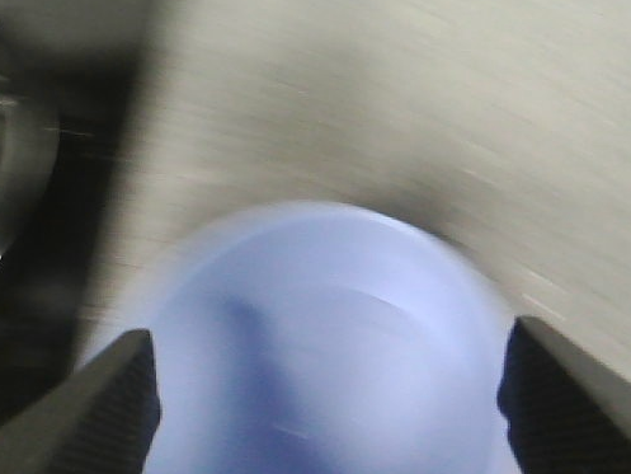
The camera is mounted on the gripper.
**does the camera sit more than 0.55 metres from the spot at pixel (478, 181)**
no

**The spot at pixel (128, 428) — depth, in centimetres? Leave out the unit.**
10.2

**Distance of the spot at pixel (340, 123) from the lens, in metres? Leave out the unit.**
0.312

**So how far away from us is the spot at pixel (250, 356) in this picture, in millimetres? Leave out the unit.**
275

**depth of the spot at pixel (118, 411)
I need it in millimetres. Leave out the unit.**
98

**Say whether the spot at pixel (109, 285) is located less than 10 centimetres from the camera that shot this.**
no

